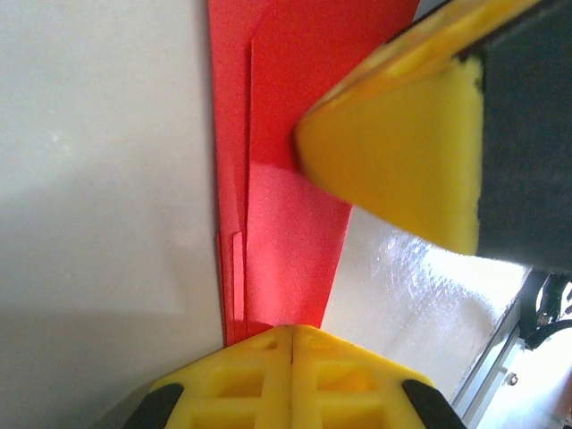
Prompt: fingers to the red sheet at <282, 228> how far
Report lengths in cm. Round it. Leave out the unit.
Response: 3

